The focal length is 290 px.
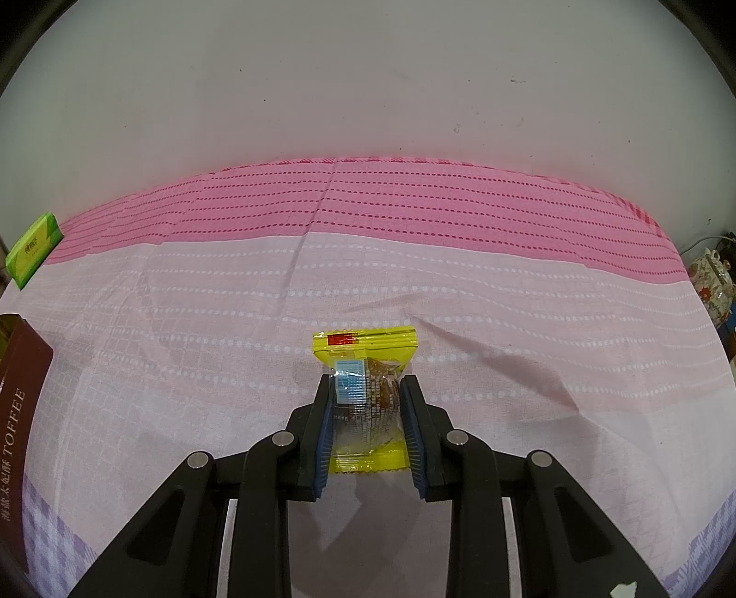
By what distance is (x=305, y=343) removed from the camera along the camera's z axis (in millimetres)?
141

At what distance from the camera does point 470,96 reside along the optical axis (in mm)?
231

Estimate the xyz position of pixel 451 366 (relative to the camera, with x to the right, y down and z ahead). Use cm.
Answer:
(4.0, 3.2, 13.1)

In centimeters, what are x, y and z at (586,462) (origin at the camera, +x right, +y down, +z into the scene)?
(10.6, 7.7, 8.9)

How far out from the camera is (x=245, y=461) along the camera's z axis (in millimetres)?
63

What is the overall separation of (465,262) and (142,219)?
34.2 cm

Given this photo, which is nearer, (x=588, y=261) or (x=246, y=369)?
(x=246, y=369)

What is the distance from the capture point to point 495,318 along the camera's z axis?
0.15 meters

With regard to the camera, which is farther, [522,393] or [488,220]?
[488,220]

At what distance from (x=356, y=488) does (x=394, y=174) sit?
0.856 ft

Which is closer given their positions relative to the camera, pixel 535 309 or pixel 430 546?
pixel 430 546

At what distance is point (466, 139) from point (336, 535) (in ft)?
1.14

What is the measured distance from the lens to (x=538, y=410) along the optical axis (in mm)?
112

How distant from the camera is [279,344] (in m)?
0.14

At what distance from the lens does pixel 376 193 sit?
241mm

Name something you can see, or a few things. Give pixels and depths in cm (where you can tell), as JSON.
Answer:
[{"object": "dark red lid", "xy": [22, 391]}, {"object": "yellow packet", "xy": [366, 391], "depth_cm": 10.1}, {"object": "pink cloth", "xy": [507, 322], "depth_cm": 14.8}]

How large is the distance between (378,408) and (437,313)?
70 millimetres

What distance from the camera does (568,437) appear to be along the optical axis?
0.328 feet
